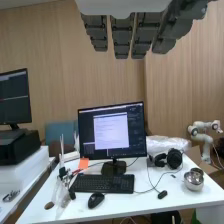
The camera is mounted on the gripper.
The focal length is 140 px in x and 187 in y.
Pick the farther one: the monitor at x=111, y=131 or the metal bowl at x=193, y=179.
The monitor.
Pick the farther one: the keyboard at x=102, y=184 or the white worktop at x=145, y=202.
The keyboard.
